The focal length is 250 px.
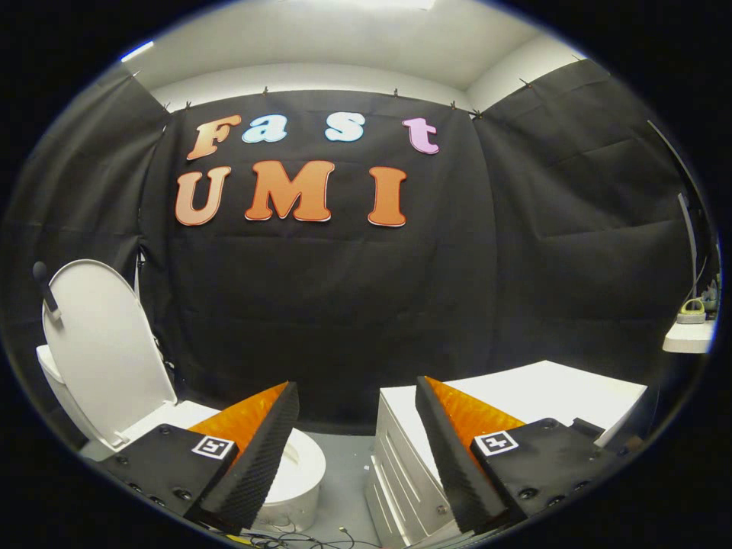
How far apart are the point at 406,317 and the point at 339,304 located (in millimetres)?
302

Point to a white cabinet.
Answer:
(397, 458)

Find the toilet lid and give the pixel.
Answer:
(104,347)

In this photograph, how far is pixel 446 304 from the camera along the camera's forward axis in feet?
3.623

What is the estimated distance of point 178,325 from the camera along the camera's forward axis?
1039 millimetres

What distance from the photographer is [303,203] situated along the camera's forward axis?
1.009m

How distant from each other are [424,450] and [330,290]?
2.805 feet

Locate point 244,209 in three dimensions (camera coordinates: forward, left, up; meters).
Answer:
(0.983, 0.535, 0.338)

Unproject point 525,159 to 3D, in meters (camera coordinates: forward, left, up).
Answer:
(0.925, -0.793, 0.661)

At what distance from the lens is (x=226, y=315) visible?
1.011m

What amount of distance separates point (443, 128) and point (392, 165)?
0.485 meters

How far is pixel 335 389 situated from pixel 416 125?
1.611 m

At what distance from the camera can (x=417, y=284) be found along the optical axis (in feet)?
3.572

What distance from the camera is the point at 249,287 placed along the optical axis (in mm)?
1002

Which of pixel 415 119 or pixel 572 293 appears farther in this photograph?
pixel 415 119

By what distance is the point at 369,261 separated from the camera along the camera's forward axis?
3.465ft

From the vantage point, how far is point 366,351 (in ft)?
3.504
